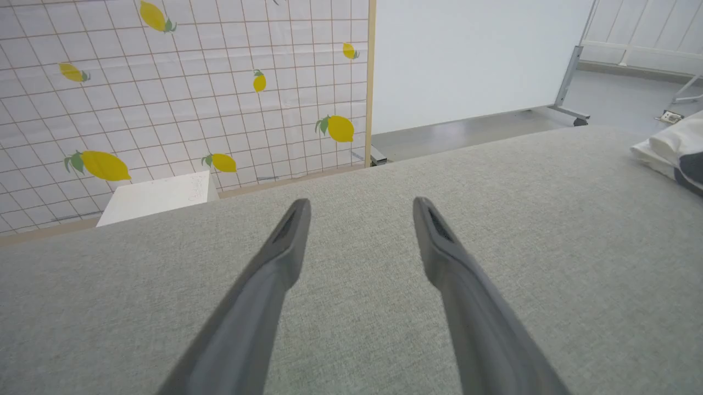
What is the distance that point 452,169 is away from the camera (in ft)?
1.032

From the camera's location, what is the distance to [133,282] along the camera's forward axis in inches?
7.35

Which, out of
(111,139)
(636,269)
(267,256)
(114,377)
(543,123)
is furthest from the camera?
(543,123)

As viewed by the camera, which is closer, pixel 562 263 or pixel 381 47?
pixel 562 263

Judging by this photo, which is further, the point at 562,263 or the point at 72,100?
the point at 72,100

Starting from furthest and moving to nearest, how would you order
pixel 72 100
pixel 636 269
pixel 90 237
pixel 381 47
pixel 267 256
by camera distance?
pixel 381 47 → pixel 72 100 → pixel 90 237 → pixel 636 269 → pixel 267 256

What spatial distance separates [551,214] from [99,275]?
37.4 centimetres

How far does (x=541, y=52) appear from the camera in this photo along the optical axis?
118.1 cm

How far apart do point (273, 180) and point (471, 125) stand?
1.015 metres

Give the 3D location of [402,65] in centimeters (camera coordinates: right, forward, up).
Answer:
(19.0, 96.8, 44.2)

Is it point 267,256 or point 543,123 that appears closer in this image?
point 267,256

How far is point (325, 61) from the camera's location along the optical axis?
691mm

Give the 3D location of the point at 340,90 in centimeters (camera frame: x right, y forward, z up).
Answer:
(-2.6, 74.6, 27.1)

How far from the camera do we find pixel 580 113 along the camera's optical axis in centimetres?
127.6

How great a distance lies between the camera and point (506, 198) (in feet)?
0.850

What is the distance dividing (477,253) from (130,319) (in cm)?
23.8

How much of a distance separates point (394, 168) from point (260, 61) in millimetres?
496

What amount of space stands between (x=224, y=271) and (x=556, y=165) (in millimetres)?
373

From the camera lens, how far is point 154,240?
0.226 m

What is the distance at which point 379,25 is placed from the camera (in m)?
0.860

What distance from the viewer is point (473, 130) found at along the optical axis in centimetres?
128.2

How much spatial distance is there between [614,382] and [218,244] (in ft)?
0.869

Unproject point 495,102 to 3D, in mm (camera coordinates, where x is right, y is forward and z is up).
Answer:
(671, 1235, 397)
